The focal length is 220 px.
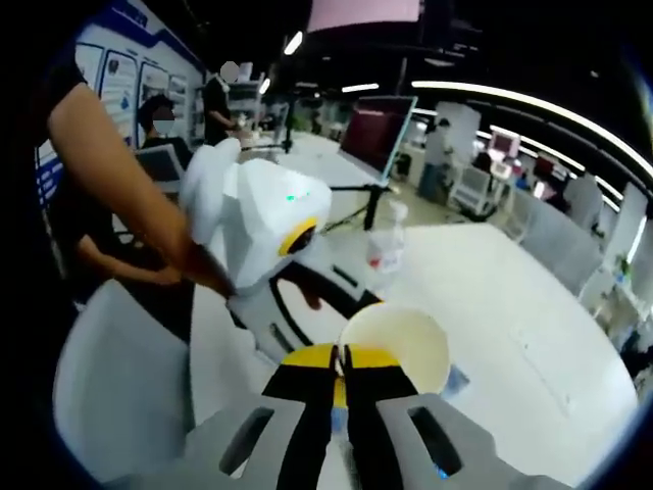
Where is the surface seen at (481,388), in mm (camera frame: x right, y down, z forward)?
(236, 229, 237)

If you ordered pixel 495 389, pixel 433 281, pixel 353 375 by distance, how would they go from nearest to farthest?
1. pixel 353 375
2. pixel 495 389
3. pixel 433 281

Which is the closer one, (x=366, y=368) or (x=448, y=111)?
(x=366, y=368)

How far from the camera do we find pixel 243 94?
3251 millimetres

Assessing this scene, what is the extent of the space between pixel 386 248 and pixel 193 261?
11.14 inches

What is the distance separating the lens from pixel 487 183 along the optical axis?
2160mm

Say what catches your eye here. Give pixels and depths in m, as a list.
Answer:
- bottle (388, 245): 0.345 m

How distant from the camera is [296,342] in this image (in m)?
0.130

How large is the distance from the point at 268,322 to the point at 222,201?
0.081 metres

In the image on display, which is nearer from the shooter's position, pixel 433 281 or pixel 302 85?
pixel 433 281

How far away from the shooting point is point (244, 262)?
0.099 metres

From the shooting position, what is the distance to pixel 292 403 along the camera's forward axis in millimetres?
56

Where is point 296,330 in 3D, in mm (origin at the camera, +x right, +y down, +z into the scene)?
(-27, 55, 136)

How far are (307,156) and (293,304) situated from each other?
0.542 m

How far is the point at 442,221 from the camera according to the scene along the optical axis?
284.1 centimetres

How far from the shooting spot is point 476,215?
8.540ft

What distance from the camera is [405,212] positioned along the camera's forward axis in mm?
328

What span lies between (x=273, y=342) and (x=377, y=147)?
558mm
